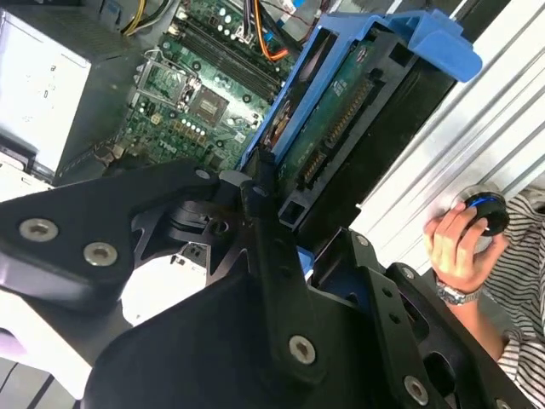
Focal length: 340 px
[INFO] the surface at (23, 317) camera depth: 6.5 centimetres.
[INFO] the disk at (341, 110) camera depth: 11.7 centimetres.
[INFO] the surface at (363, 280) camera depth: 10.2 centimetres.
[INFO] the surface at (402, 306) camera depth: 9.3 centimetres.
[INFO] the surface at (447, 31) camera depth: 9.8 centimetres.
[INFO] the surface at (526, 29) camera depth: 39.5 centimetres.
